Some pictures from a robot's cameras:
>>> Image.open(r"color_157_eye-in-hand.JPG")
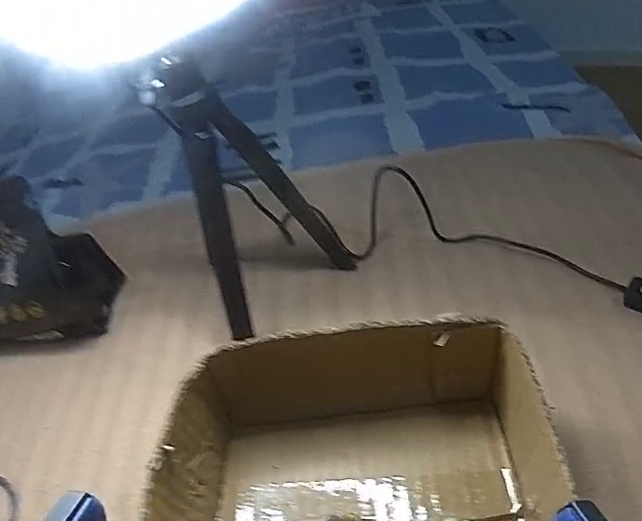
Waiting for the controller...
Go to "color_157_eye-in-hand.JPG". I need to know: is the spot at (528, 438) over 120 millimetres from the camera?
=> Yes
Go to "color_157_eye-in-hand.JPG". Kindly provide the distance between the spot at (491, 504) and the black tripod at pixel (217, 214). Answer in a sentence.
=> distance from the spot at (491, 504) to the black tripod at pixel (217, 214) is roughly 233 millimetres
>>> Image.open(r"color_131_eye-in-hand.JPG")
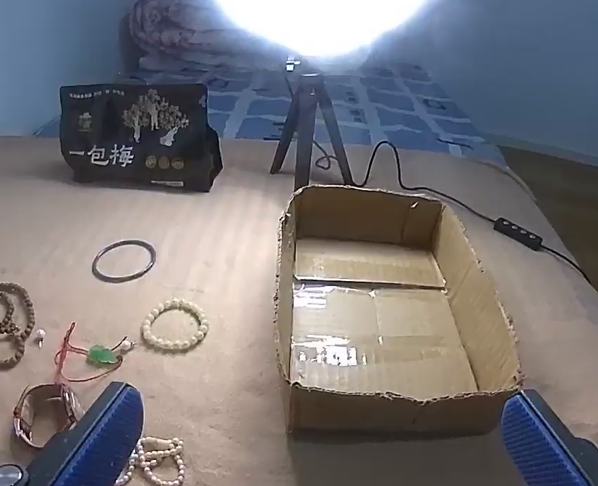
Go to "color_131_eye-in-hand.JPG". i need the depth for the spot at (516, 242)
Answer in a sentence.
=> The z-distance from the camera to the spot at (516, 242) is 522 millimetres.
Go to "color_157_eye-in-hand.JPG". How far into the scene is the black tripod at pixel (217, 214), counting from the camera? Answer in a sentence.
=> From the lens, the black tripod at pixel (217, 214) is about 355 millimetres away.
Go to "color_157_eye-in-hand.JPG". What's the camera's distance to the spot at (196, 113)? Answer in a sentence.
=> Looking through the camera, the spot at (196, 113) is about 335 millimetres away.
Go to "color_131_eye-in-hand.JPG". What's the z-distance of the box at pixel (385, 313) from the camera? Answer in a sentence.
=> In camera coordinates, the box at pixel (385, 313) has a depth of 394 millimetres.
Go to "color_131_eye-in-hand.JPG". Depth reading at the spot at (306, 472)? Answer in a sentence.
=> The camera sees the spot at (306, 472) at a depth of 267 millimetres.
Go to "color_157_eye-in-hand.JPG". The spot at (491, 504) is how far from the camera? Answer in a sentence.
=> The range from the camera to the spot at (491, 504) is 258 millimetres.
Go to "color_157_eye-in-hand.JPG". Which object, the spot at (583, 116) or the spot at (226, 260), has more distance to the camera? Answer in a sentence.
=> Of the spot at (583, 116) and the spot at (226, 260), the one sitting further away is the spot at (583, 116).
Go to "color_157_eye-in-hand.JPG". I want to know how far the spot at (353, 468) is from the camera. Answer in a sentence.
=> The spot at (353, 468) sits 290 millimetres from the camera.
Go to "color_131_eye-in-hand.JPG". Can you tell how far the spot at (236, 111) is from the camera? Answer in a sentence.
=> The z-distance from the camera to the spot at (236, 111) is 900 millimetres.
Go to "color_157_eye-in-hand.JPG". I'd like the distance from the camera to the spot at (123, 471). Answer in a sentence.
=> The camera sees the spot at (123, 471) at a depth of 323 millimetres.
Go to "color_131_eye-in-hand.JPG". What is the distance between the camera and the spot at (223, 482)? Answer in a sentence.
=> In camera coordinates, the spot at (223, 482) has a depth of 256 millimetres.
